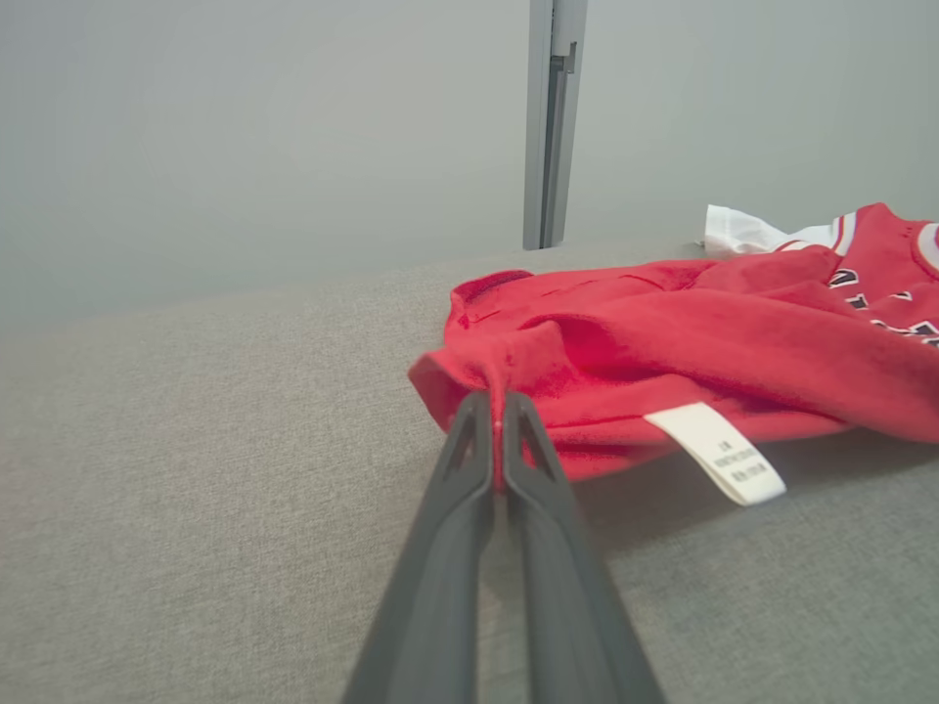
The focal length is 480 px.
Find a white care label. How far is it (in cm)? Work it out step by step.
Pixel: (698, 428)
Opposite edges: (673, 408), (771, 498)
Span in the image = √((771 - 673)² + (498 - 408)²) = 133 px
Real span ≈ 3.1 cm
Depth = focal length · real span / span in the image = 480 · 3.1 / 133 = 11.2 cm
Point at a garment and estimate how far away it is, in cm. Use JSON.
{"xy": [833, 333], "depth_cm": 15.6}
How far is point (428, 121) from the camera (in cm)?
55.5
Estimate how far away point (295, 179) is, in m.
0.54
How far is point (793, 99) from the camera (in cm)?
69.6
